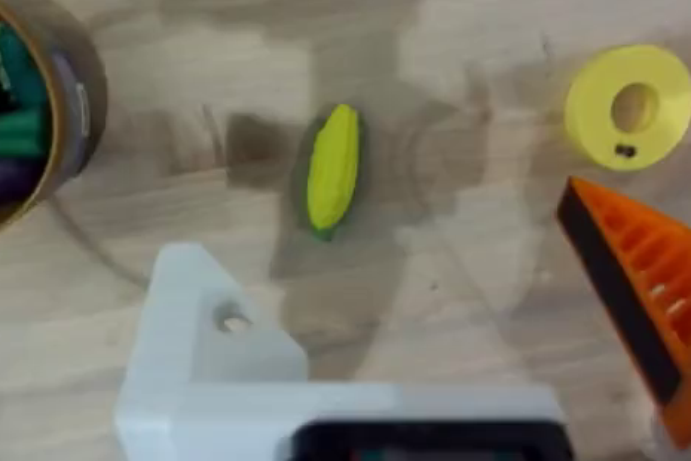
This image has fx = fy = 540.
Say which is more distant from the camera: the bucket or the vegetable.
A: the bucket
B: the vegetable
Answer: B
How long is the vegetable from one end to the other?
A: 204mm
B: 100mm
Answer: B
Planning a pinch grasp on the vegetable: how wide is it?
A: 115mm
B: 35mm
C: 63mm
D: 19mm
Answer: B
